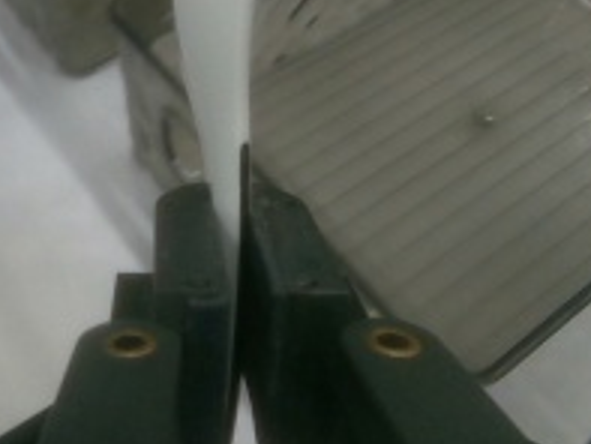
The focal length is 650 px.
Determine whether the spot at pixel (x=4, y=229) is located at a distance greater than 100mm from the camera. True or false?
true
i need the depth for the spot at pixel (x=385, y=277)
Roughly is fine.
246mm
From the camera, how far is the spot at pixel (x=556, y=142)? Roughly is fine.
289mm
